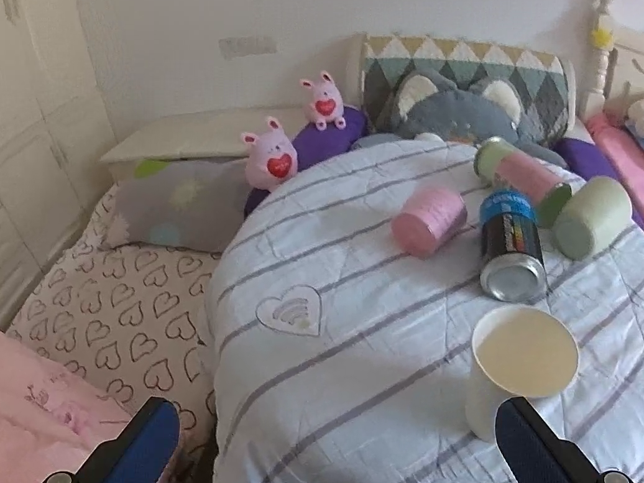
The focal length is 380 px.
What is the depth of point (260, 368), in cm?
32.4
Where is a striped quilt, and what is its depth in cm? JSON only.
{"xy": [341, 340], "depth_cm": 33.5}
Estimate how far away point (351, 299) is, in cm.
36.7
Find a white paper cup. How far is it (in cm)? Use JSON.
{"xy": [524, 354], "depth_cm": 21.9}
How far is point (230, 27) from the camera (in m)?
1.248
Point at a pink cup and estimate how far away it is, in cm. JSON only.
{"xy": [434, 213], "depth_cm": 37.7}
